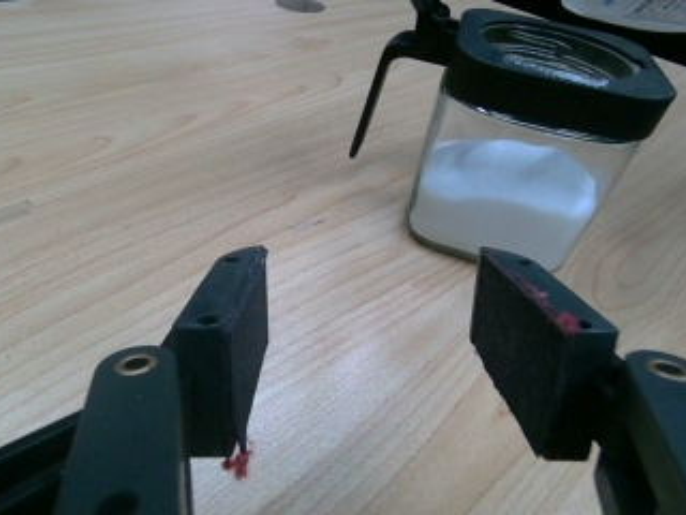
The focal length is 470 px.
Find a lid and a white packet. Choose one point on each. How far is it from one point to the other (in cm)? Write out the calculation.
Lid: at (560, 76), depth ≈ 14.5 cm
White packet: at (672, 20), depth ≈ 18.4 cm
Gap across the image ≈ 7.5 cm
Depth gap = 18.4 − 14.5 = 3.9 cm
Total distance = √(gap across the image² + depth gap²) = √(7.5² + 3.9²) = 8.5 cm
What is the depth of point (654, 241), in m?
0.229
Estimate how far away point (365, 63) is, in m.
0.360
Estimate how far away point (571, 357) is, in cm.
6.9
